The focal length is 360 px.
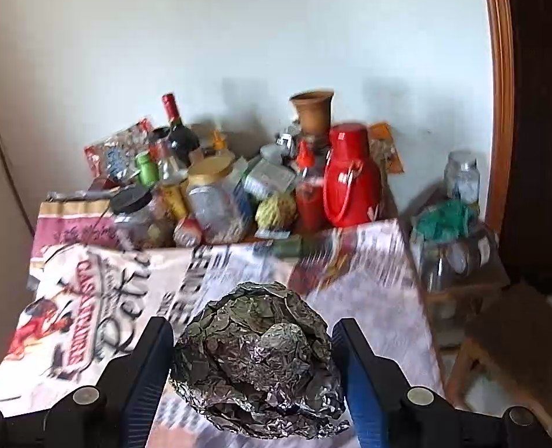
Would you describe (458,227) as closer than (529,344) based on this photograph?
No

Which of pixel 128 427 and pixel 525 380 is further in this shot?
pixel 525 380

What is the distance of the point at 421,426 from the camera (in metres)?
0.065

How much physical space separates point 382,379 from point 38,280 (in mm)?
805

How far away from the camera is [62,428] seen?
5.6 cm

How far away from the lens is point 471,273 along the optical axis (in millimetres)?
806

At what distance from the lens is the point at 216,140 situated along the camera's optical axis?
30.48 inches

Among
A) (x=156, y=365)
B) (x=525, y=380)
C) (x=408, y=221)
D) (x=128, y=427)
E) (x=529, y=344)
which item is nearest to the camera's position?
(x=128, y=427)

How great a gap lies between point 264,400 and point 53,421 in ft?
0.198

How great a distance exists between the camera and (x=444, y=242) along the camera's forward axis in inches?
30.75

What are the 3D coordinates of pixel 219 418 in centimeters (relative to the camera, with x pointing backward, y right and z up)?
(-10.4, -1.8, -6.4)

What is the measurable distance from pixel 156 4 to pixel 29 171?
696 millimetres

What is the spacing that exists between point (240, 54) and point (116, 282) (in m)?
0.574

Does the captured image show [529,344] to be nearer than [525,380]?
No

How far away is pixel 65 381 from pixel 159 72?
71.8cm

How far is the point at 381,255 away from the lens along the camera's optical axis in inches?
22.45

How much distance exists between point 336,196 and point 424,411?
1.726ft

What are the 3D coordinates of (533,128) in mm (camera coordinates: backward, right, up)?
(-1019, 934, 350)

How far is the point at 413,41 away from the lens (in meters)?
0.709

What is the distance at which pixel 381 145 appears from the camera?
0.678 m

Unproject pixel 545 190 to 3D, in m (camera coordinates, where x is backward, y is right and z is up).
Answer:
(-1.187, 1.137, 0.152)

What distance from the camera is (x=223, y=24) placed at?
2.384 ft

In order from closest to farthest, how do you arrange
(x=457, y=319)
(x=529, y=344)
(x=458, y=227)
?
(x=529, y=344)
(x=458, y=227)
(x=457, y=319)
